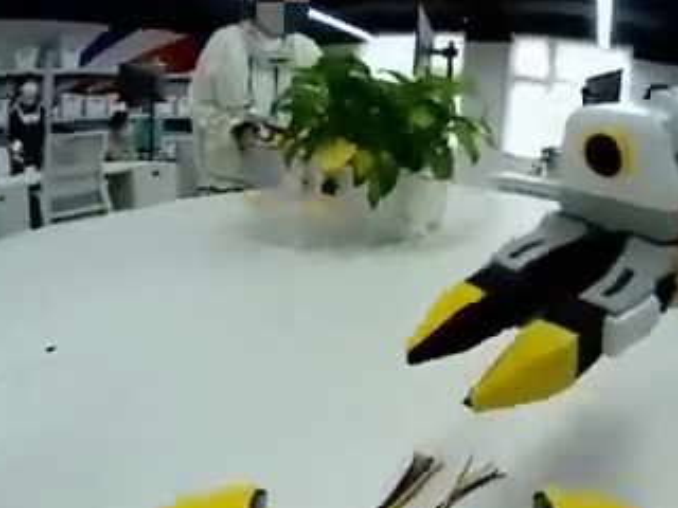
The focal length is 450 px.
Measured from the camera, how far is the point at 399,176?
71.3cm

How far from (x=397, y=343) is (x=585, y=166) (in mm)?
235

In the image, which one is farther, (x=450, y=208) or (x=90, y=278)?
(x=450, y=208)

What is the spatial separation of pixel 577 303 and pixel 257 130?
1.37 m

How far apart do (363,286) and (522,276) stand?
1.108 feet

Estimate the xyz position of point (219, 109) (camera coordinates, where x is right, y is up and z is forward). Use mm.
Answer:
(-410, 483, 1409)

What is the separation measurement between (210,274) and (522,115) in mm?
5536

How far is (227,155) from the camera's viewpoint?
143.2 cm

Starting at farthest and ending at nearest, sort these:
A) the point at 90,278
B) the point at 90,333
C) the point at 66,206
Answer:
1. the point at 66,206
2. the point at 90,278
3. the point at 90,333

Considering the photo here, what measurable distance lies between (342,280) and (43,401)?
373 mm

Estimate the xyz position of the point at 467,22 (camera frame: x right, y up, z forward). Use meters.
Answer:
(1.550, 3.065, 5.106)

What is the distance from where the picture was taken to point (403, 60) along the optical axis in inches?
221.37

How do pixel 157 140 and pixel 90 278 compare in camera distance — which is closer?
pixel 90 278

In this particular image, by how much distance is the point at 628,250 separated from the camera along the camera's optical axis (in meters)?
0.19

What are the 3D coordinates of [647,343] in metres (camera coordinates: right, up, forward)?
(0.324, -0.093, 0.385)

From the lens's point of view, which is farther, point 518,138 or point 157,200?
point 518,138

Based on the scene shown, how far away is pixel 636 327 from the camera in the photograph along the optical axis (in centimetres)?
17.1

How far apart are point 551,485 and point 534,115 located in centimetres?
572.8

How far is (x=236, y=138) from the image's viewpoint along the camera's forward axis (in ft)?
4.63

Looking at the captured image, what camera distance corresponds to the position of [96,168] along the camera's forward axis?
2595 mm

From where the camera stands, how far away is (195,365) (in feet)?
1.11

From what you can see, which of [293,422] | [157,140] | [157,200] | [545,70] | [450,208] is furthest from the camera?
[545,70]

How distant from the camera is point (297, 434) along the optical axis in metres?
0.26
